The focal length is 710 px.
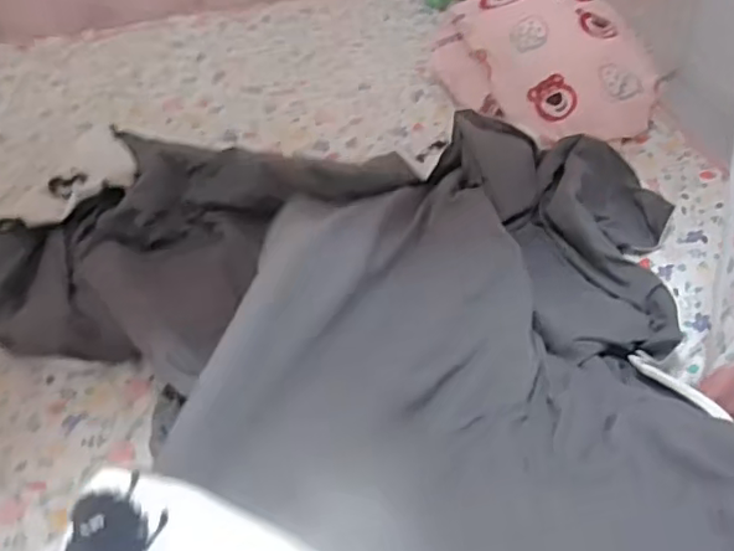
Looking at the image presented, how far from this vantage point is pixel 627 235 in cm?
121.9

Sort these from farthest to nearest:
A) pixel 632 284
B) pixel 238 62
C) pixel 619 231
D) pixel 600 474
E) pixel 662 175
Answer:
1. pixel 238 62
2. pixel 662 175
3. pixel 619 231
4. pixel 632 284
5. pixel 600 474

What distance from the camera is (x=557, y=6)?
1.542 metres

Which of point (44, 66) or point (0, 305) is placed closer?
point (0, 305)

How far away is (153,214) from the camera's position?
1.371 meters

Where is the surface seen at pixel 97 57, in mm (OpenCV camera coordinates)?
(-636, -530, 1915)

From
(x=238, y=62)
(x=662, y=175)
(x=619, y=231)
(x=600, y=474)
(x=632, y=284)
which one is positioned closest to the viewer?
(x=600, y=474)

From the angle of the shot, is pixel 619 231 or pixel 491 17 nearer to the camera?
pixel 619 231

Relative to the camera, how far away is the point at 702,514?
592mm

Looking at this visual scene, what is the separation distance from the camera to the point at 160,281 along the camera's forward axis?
3.686 feet

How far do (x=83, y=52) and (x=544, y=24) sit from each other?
1.156 meters

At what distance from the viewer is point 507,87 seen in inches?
58.05

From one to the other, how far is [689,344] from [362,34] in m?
1.191

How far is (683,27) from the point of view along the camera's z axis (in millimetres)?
2101

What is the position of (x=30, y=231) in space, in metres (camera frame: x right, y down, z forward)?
(-0.552, -0.072, 1.335)

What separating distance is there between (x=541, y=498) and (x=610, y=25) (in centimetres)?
118.7

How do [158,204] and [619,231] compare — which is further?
[158,204]

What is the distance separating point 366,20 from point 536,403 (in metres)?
1.340

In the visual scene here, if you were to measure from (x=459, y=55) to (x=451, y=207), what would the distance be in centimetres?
59.1

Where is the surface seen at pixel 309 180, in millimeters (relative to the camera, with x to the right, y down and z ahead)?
(-91, -168, 1322)

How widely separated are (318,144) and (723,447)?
1109mm

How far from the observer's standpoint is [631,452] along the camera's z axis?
0.680 meters

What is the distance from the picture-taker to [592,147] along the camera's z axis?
133.5cm
